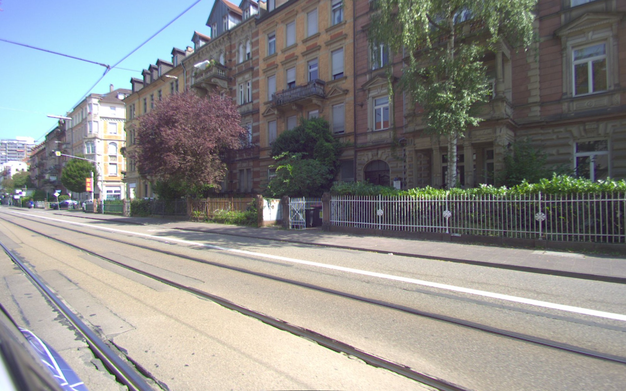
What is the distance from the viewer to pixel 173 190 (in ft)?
79.3

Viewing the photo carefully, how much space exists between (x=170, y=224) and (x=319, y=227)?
9779 millimetres

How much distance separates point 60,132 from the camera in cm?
7911

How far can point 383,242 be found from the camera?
996 cm

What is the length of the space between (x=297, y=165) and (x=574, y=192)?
12.5 m

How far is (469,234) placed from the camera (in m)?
9.94

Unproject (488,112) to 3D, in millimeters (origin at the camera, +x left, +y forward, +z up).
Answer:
(-7349, 13262, 3232)

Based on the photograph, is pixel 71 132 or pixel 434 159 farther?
pixel 71 132

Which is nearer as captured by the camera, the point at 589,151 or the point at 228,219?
the point at 589,151

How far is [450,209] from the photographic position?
1111 cm

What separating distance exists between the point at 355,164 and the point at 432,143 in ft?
18.7

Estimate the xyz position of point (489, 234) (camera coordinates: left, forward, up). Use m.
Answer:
(-5.34, 9.57, -1.15)

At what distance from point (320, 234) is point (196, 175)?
443 inches

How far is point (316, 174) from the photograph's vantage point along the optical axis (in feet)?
60.6

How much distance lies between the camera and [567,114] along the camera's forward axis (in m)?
13.0

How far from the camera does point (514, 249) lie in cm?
823

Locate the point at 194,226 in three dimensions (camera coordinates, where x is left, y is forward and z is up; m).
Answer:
(5.93, 16.99, -1.62)

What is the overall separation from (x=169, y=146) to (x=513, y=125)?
62.9 ft

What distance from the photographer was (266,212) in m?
17.1

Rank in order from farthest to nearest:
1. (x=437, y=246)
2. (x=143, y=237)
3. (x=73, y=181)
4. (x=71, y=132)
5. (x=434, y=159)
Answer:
(x=71, y=132)
(x=73, y=181)
(x=434, y=159)
(x=143, y=237)
(x=437, y=246)

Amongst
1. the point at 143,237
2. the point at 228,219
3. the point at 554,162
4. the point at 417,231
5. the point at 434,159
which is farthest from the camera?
the point at 228,219

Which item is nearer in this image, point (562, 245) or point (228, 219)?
point (562, 245)

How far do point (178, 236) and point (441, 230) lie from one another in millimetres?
9655
